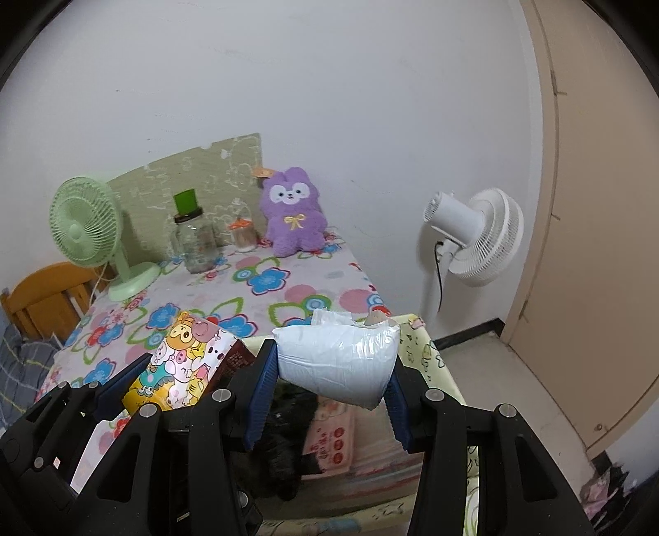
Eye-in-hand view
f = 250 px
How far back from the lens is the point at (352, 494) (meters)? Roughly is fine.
approximately 0.12 m
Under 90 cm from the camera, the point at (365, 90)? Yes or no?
yes
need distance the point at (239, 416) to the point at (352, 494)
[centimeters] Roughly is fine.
approximately 12 cm
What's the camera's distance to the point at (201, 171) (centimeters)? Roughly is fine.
approximately 55 cm
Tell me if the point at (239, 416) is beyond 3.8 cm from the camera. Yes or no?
yes
